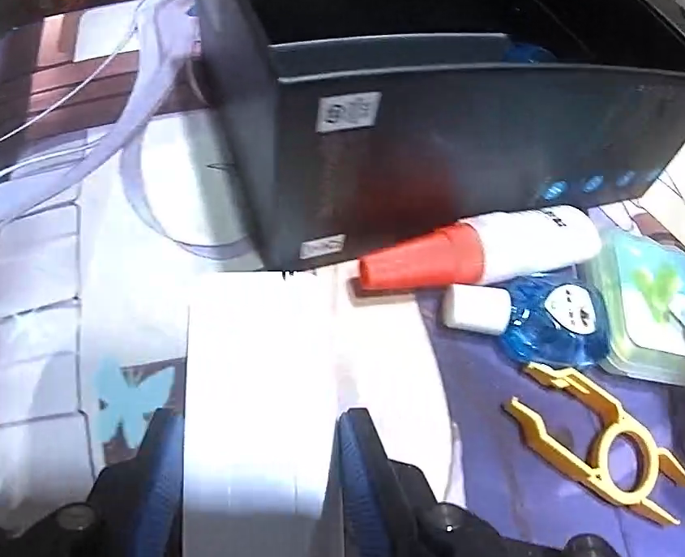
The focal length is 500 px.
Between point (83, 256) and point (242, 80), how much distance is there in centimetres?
7.6

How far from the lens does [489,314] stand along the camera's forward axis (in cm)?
13.7

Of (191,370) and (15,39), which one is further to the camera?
(15,39)

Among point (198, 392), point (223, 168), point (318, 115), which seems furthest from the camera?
point (223, 168)

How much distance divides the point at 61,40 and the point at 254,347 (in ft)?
0.63

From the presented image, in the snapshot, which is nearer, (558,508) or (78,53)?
(558,508)

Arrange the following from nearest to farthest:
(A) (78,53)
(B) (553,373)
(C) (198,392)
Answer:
1. (C) (198,392)
2. (B) (553,373)
3. (A) (78,53)

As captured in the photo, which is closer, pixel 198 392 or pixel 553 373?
pixel 198 392

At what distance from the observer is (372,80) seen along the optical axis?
0.09m

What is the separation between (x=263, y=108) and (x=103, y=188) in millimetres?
85

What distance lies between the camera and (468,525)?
0.08 metres

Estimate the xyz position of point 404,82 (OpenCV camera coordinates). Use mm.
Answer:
(14, -40, 96)

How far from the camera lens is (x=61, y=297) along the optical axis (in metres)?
0.13

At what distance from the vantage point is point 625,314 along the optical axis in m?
0.14

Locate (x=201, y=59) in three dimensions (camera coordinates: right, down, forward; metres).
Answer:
(-0.057, -0.093, 0.190)

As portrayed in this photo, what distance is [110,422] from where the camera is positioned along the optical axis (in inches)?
4.67

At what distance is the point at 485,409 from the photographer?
0.14m

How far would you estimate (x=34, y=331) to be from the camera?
0.416ft

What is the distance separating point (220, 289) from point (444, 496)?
83 millimetres

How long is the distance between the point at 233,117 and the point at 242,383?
3.14 inches

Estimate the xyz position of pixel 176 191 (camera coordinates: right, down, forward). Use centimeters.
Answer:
(-5.5, -3.0, 15.9)

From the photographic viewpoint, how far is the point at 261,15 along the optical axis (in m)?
0.19

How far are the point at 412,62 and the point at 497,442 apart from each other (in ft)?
0.53
